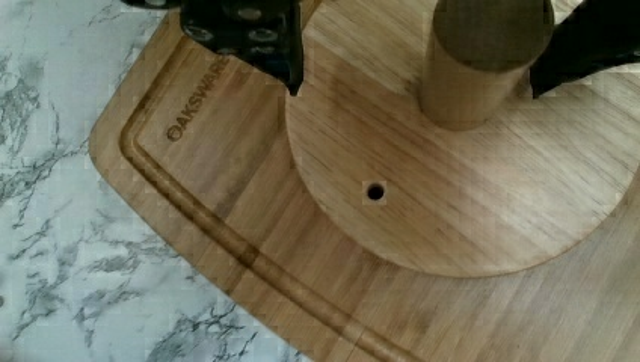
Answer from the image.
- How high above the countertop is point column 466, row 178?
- 3.9 centimetres
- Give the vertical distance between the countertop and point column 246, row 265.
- 1.8 centimetres
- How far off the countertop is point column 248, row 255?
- 1.8 centimetres
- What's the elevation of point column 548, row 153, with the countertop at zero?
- 3.8 centimetres
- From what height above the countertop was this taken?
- 22.6 centimetres
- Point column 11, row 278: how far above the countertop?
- 0.0 centimetres
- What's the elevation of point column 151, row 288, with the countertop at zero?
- 0.0 centimetres
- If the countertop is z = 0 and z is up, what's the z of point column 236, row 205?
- 1.8 centimetres
